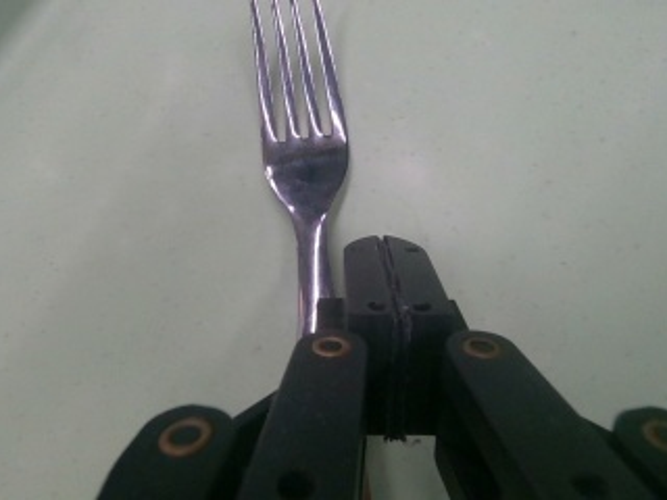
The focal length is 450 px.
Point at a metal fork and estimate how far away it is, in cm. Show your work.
Position in the image: (305, 148)
Edge pixels: (266, 168), (347, 162)
Size in the image = sqrt((347 - 266)^2 + (168 - 162)^2) = 81 px
Actual size ≈ 2.3 cm
Depth = focal length * actual size / size in the image = 450 * 2.3 / 81 = 12.8 cm
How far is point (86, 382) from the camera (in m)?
0.12
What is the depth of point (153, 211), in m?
0.13
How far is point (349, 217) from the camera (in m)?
0.12
